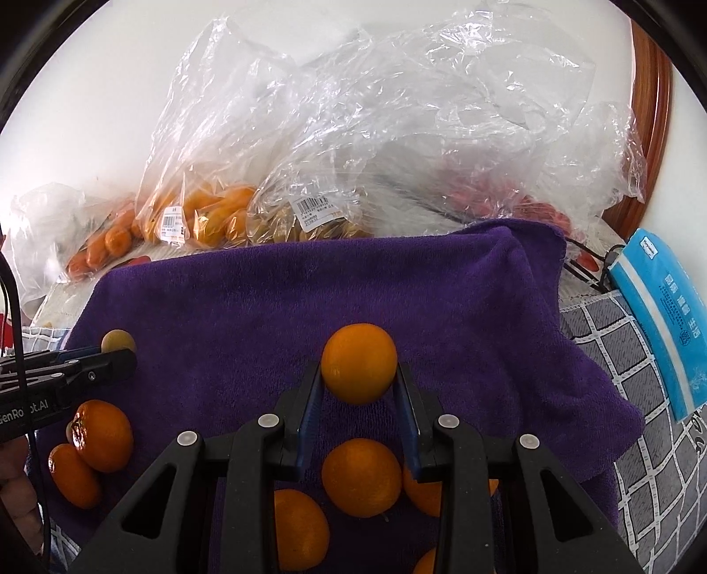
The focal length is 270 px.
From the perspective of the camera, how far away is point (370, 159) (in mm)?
174

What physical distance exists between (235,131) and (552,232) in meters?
0.288

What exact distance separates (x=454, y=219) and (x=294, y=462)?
0.661 ft

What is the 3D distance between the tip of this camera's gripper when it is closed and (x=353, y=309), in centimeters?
5.0

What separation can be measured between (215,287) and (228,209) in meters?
0.093

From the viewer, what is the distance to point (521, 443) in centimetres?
6.3

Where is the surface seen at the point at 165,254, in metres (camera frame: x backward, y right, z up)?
(-0.242, -0.213, 0.051)

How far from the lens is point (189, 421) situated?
0.120 m

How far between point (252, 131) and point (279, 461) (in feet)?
0.864

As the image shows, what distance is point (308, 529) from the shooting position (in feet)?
0.230

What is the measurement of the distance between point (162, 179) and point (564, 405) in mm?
377

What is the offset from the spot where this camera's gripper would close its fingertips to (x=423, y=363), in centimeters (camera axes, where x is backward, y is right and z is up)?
(-1.3, 3.4, 0.3)

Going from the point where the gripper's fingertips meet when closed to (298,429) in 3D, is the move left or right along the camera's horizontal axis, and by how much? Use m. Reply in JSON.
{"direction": "left", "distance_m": 0.019}

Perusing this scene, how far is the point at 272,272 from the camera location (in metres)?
0.172

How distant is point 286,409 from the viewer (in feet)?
0.278

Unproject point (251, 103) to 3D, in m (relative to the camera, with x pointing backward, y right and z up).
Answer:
(-0.193, -0.101, 0.187)

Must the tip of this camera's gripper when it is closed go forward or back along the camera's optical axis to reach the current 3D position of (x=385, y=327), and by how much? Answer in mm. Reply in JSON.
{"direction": "forward", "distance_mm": 30}

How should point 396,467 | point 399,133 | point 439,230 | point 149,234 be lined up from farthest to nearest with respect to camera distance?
point 149,234
point 439,230
point 399,133
point 396,467

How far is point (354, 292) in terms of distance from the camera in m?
0.175

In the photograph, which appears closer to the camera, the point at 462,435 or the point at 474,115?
the point at 462,435

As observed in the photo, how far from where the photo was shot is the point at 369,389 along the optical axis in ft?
0.334

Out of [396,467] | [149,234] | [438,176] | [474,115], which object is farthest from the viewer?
[149,234]

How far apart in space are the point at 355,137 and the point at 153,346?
0.208 metres

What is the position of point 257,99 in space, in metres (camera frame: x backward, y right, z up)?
(-0.191, -0.095, 0.190)

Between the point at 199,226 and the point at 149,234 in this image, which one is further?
the point at 149,234

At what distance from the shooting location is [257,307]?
173 millimetres
